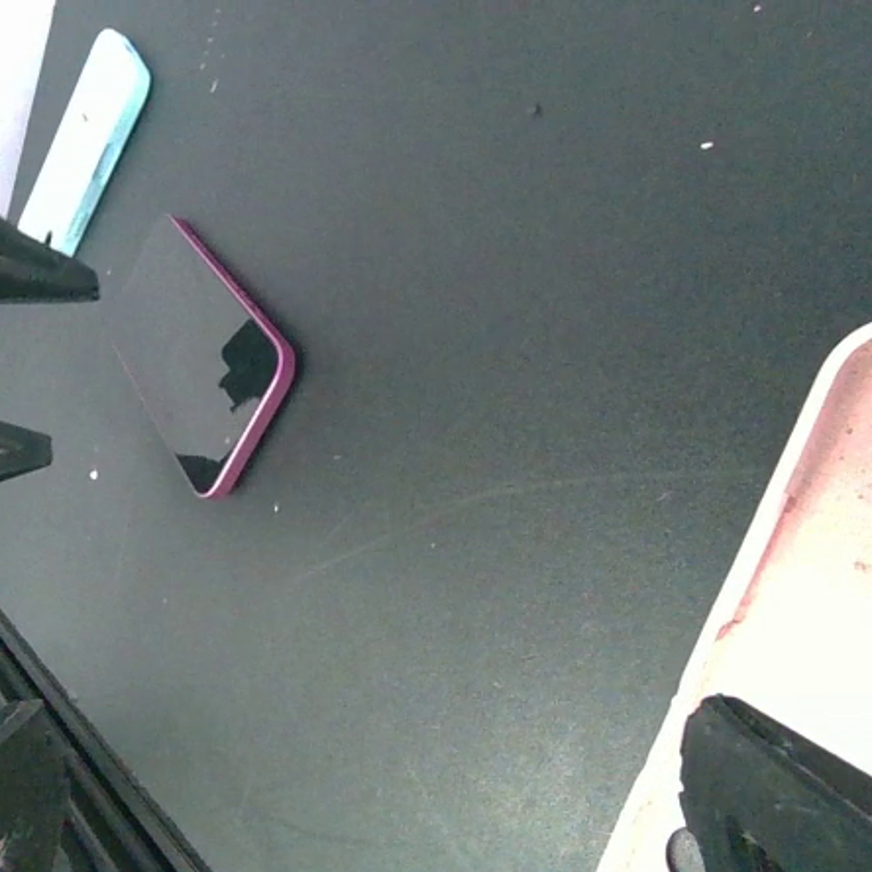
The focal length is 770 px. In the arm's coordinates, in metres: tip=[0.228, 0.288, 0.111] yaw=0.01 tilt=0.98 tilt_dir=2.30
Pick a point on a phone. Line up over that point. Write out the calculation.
Phone: at (207, 362)
Going straight down, the gripper lands at: (708, 699)
Error right in the image: about -0.186 m
Error up in the image: about 0.127 m
Image right, in the arm's axes = (cos(yaw), sin(yaw)) = (cos(0.01), sin(0.01)) = (1.000, 0.010)
Image up, in the arm's axes = (-sin(yaw), cos(yaw)) = (-0.010, 1.000)
Move = error right * image right + error up * image up = -0.186 * (1.000, 0.010) + 0.127 * (-0.010, 1.000) = (-0.187, 0.125) m
New position = tip + move = (0.228, 0.288) + (-0.187, 0.125) = (0.041, 0.413) m
Distance to move = sqrt((-0.187)^2 + 0.125^2) = 0.225 m
Lined up before moving (within 0.02 m)? 0.225 >= 0.02, so no
